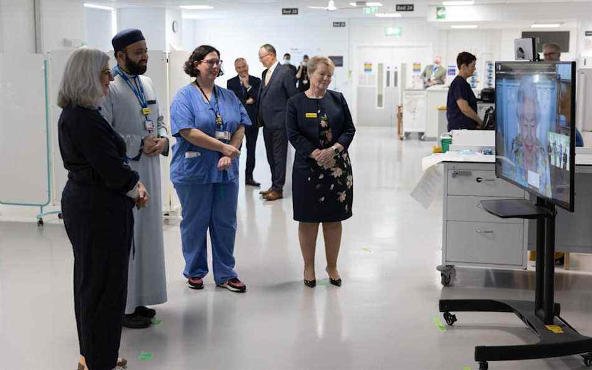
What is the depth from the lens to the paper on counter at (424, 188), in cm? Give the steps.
Opposite edges: (441, 164), (417, 202)
Physical size across the view: about 29.4 cm
Size in the image = sqrt((441 - 417)^2 + (202 - 164)^2) = 45 px
Focal length: about 750 px
Depth = focal length * physical size / size in the image = 750 * 29.4 / 45 = 490.0 cm
